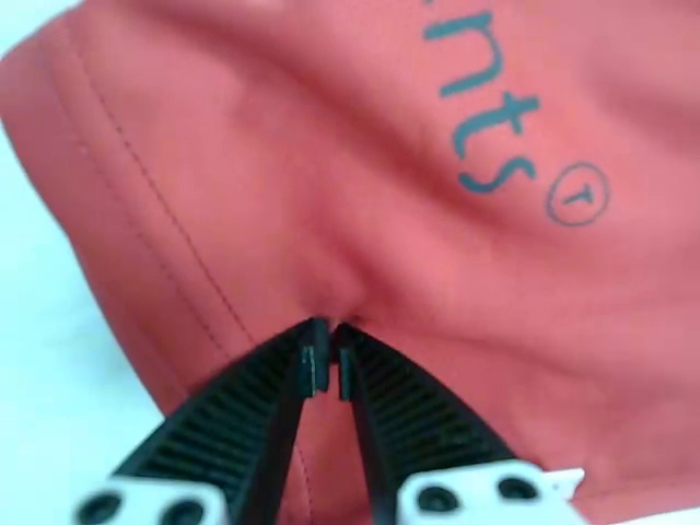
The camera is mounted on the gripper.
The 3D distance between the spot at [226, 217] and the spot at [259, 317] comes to 1.0 inches.
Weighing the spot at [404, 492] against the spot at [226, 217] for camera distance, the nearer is the spot at [404, 492].
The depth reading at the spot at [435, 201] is 4.9 inches.
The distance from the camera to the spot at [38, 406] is 5.5 inches.
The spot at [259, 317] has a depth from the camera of 4.9 inches.
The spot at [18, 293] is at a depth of 5.0 inches.
